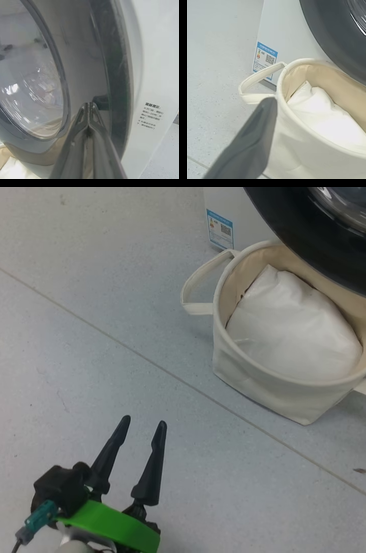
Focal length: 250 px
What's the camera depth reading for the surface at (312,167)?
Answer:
49.3 centimetres
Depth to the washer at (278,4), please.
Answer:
62.8 centimetres
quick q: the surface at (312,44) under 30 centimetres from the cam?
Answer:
no
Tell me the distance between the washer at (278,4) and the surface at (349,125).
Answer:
36.2 centimetres
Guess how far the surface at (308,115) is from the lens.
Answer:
63.6 centimetres
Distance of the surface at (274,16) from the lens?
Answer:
65.8 centimetres
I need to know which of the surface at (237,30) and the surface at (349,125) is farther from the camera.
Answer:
the surface at (237,30)
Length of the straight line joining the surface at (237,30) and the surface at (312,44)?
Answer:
50.3 centimetres
